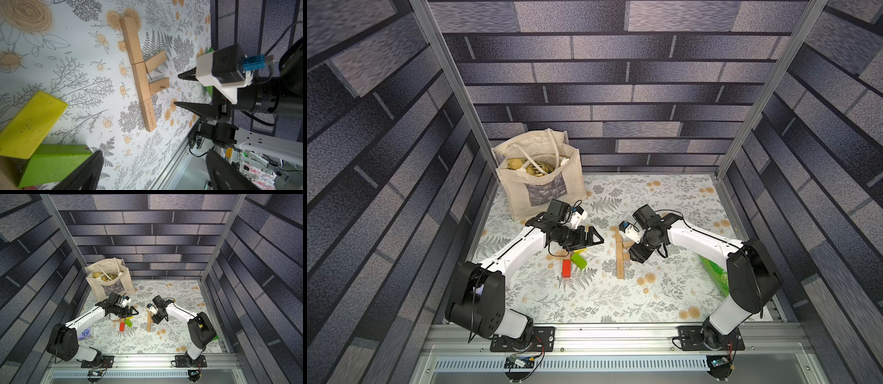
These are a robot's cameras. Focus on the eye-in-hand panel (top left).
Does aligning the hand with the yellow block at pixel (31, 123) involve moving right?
no
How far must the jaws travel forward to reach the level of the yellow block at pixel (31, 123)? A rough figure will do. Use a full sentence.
The forward distance from the fingertips along the gripper's pointing direction to the yellow block at pixel (31, 123) is 2 centimetres.
